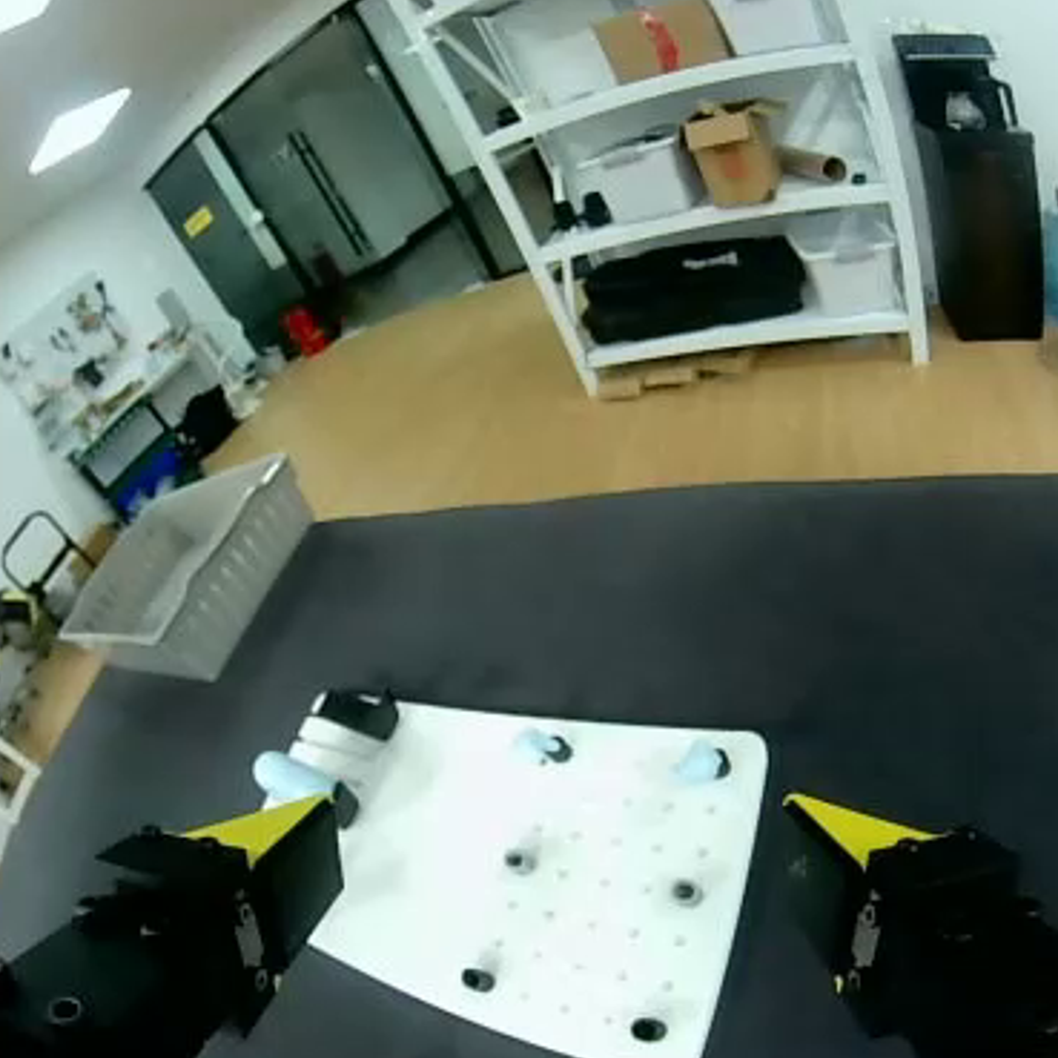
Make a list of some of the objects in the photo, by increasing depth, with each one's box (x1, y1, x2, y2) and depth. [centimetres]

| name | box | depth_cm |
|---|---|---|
| white plastic bin | [60, 456, 313, 680] | 64.2 |
| black water dispenser | [895, 34, 1044, 341] | 107.8 |
| brown cardboard box | [685, 103, 780, 206] | 121.5 |
| white metal shelf | [542, 178, 892, 264] | 128.3 |
| white plastic bin | [576, 129, 705, 224] | 137.4 |
| white plastic bin | [788, 215, 900, 318] | 146.2 |
| white metal shelf | [588, 307, 912, 370] | 162.9 |
| black bag | [582, 238, 806, 344] | 175.9 |
| black bag | [178, 387, 238, 459] | 369.6 |

